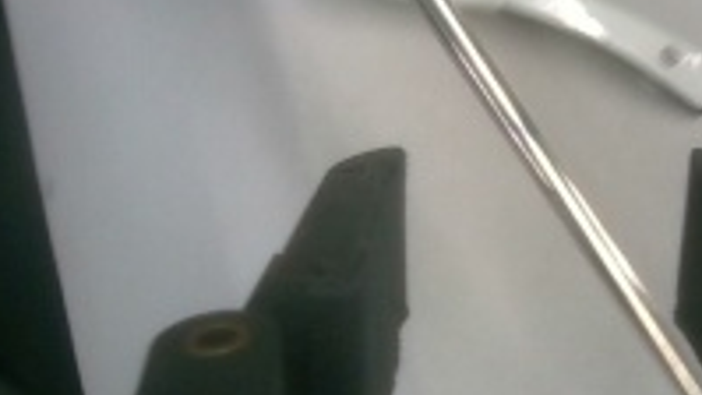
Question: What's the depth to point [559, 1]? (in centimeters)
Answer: 20.9 cm

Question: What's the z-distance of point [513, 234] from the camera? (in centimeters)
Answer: 20.9 cm

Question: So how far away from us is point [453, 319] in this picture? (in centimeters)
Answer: 20.4 cm

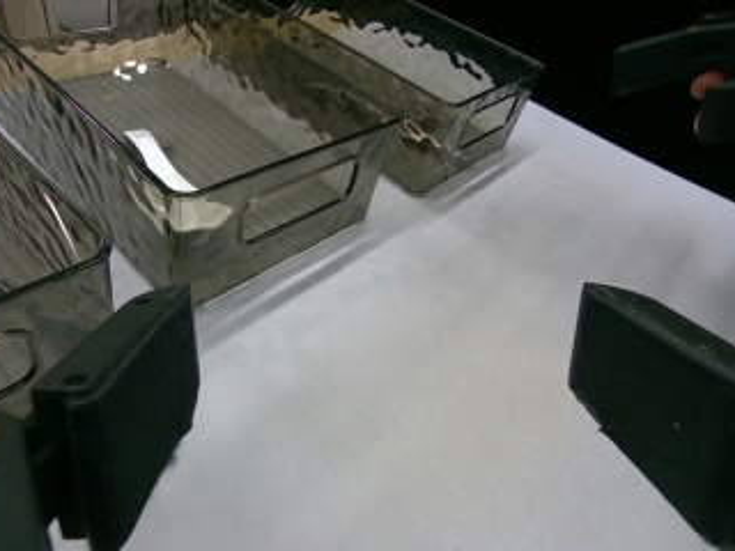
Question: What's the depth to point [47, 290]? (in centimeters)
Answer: 15.6 cm

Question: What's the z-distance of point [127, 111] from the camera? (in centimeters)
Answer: 36.1 cm

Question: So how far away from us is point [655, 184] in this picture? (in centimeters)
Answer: 49.2 cm

